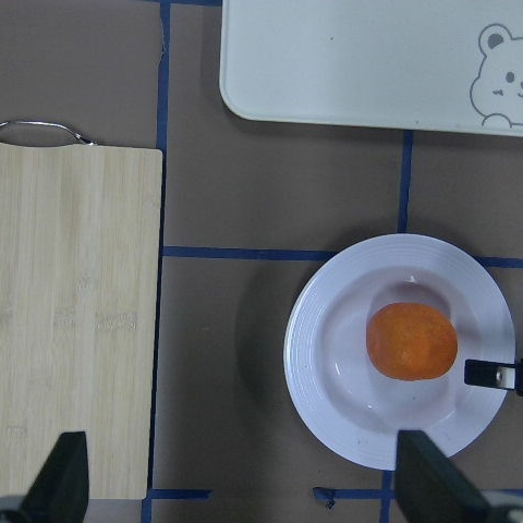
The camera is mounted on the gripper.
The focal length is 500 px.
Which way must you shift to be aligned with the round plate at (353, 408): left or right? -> Right.
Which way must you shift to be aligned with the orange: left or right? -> Right.
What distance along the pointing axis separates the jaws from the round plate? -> Roughly 32.1 cm ahead of the tips.
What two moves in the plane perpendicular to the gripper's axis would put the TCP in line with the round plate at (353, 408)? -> The gripper should go 13.9 cm right and 11.9 cm down.
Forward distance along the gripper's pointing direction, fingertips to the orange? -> 27.2 cm forward.
